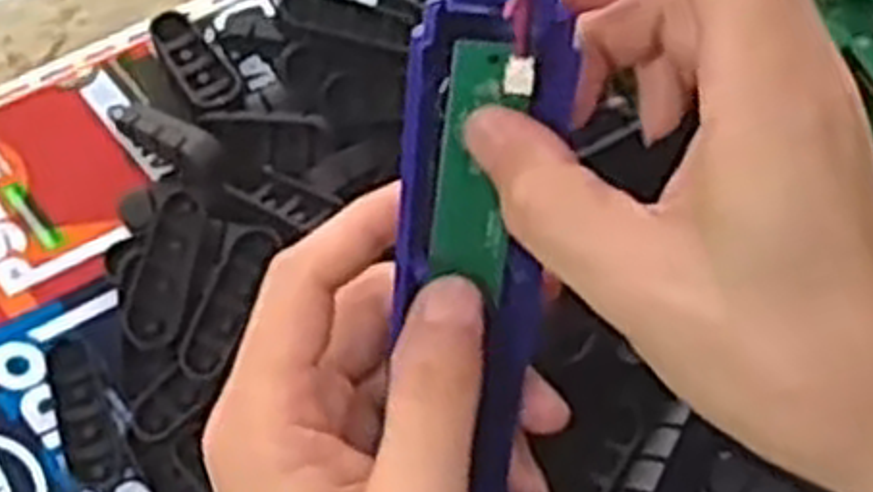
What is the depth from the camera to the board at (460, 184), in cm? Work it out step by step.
Opposite edges: (492, 41), (463, 279)
Physical size across the view ≈ 5.8 cm
Apparent size = sqrt((492 - 463)^2 + (279 - 41)^2) = 240 px
Focal length ≈ 1380 px
Distance from the camera = focal length * physical size / apparent size = 1380 * 5.8 / 240 = 33.4 cm
